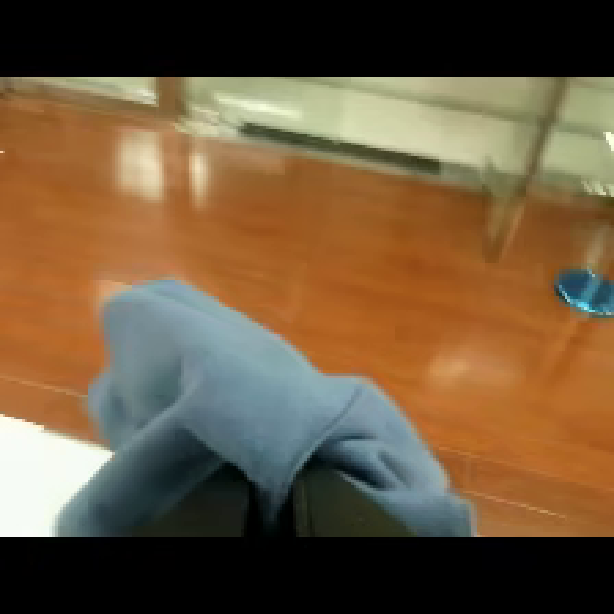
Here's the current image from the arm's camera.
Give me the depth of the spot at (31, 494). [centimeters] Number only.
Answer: 73.3
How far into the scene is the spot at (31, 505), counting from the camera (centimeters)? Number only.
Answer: 72.4
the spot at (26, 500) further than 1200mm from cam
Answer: No
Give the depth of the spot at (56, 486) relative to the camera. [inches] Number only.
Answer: 29.3
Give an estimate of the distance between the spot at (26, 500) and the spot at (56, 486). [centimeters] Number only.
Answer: 3.5
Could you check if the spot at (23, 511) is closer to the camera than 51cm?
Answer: No
